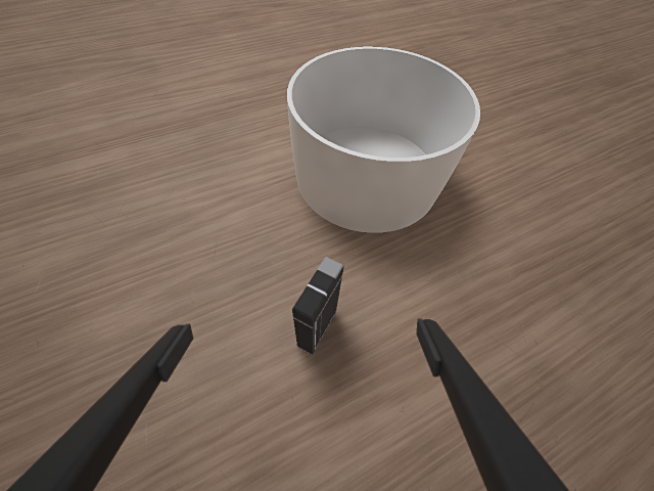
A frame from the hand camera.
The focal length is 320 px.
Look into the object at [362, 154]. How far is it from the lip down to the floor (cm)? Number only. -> 6.3
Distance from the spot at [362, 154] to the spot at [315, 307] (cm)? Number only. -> 8.3
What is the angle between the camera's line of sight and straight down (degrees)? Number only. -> 33
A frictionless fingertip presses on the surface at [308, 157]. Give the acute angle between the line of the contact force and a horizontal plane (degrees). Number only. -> 2
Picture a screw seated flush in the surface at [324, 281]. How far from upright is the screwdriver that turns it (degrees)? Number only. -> 1
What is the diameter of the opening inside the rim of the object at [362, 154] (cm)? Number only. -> 11.1
